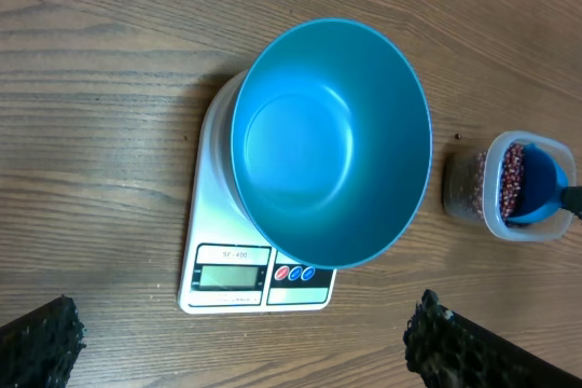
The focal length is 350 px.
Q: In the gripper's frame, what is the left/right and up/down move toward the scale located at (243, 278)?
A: You'd move 0.3 inches to the left and 5.0 inches down.
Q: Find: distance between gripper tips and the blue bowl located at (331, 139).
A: 9.3 inches away.
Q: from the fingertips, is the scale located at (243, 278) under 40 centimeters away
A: yes
